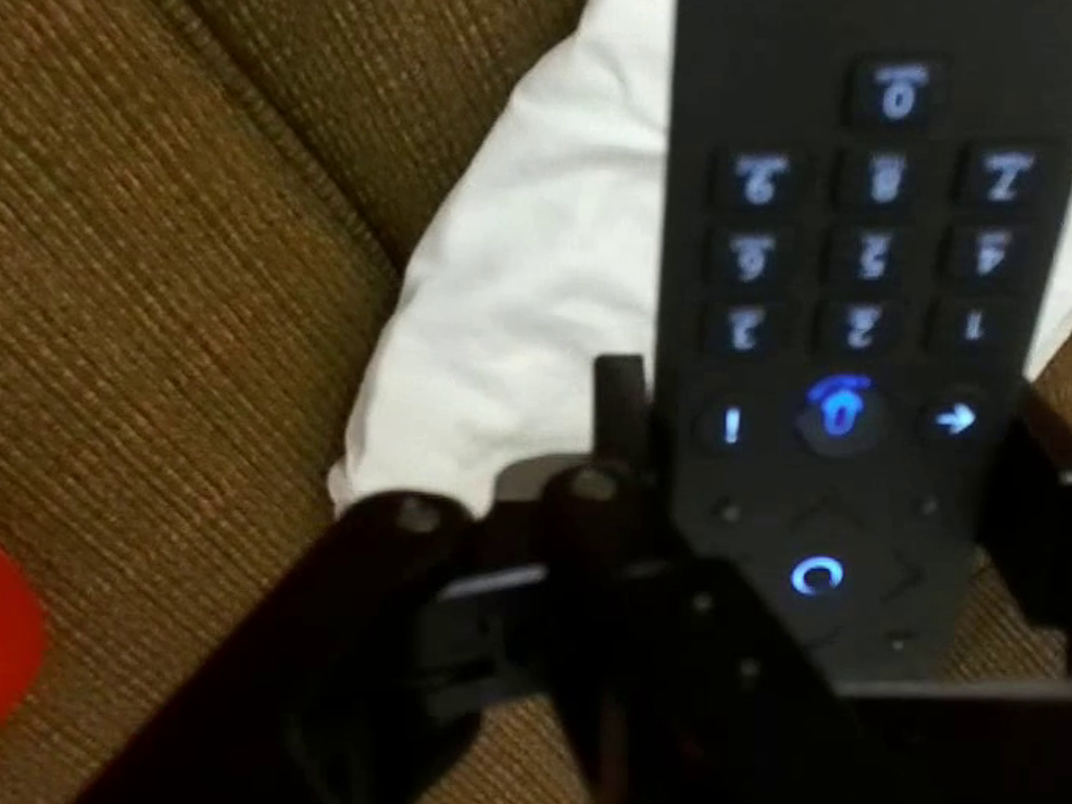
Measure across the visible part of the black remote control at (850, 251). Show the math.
Actual size ~ 4.4 cm
Opposite edges: (664, 239), (1048, 265)
Size in pixels = sqrt((1048 - 664)**2 + (265 - 239)**2) = 385 px
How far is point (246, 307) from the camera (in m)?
0.275
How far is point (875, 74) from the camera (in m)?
0.115
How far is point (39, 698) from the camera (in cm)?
29.9
